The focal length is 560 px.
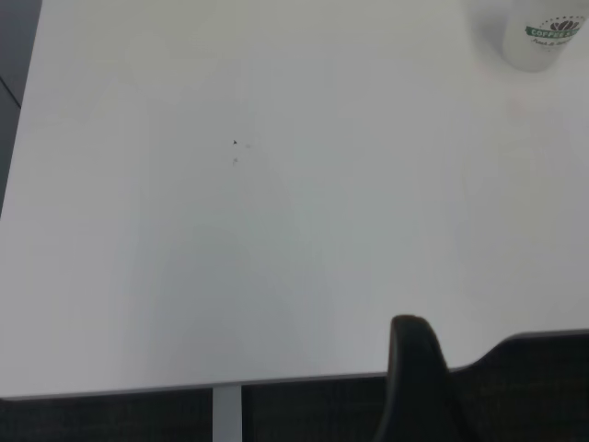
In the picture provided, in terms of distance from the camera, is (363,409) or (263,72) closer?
(263,72)

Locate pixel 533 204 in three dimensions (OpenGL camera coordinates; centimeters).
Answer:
(21.8, 2.2, -53.4)

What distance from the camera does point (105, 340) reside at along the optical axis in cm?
47.5

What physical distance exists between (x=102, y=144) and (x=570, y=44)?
0.51 m

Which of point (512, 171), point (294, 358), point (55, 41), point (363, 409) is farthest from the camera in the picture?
point (363, 409)

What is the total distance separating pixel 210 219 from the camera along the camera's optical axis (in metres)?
0.53

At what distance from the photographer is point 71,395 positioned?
45.8 cm

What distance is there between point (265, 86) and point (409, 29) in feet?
0.58

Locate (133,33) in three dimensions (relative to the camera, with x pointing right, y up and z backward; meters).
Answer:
(-0.185, 0.216, -0.630)

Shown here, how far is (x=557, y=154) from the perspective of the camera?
560 millimetres

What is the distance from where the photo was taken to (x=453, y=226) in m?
0.52

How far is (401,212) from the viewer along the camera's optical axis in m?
0.53

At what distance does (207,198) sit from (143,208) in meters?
0.06

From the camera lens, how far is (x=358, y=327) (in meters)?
0.48

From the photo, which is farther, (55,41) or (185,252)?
(55,41)

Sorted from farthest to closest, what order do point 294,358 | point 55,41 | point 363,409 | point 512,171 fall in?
point 363,409 > point 55,41 > point 512,171 > point 294,358

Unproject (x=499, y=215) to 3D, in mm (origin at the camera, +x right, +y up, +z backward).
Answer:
(185, 12, -528)

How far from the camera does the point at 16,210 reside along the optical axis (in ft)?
1.75

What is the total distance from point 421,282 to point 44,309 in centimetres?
32.7

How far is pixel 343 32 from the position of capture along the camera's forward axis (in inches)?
24.89

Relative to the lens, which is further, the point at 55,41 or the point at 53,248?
the point at 55,41

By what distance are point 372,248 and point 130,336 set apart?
223 mm

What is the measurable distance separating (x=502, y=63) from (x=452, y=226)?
0.21m
